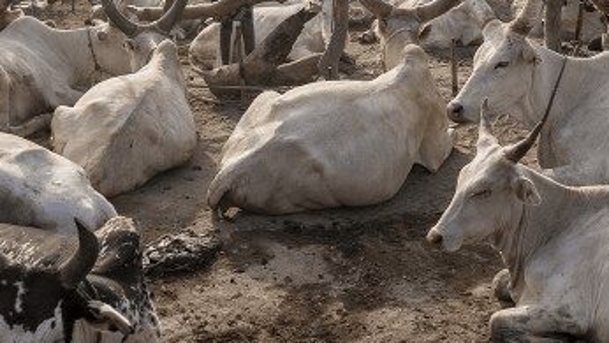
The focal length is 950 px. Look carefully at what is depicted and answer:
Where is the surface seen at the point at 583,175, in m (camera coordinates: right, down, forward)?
(1.86, 0.02, 6.36)

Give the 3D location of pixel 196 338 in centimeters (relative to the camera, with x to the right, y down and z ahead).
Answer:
(-57, 87, 494)

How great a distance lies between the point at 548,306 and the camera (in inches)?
189

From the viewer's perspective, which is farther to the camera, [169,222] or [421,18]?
[421,18]

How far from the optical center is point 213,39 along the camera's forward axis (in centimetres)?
1139

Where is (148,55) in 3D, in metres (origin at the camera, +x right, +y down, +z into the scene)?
(-1.58, -1.18, 9.53)

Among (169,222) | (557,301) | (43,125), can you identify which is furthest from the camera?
(43,125)

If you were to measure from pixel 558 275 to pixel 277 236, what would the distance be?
1988mm

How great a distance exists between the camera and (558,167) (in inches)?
258

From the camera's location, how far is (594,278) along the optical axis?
4761mm

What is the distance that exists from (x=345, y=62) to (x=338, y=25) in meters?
2.41

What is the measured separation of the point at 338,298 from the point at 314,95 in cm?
187

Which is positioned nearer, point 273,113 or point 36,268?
point 36,268

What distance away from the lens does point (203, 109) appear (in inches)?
374

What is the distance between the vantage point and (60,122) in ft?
23.7

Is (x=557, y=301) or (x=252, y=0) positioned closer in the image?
(x=557, y=301)

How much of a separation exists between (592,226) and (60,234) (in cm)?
273

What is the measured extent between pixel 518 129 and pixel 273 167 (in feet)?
10.1

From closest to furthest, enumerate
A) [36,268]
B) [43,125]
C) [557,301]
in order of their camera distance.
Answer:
[36,268]
[557,301]
[43,125]

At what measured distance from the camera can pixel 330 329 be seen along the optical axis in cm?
506

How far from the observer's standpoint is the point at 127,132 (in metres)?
6.84

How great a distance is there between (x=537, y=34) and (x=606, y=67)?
6528mm

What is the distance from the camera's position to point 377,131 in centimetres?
666
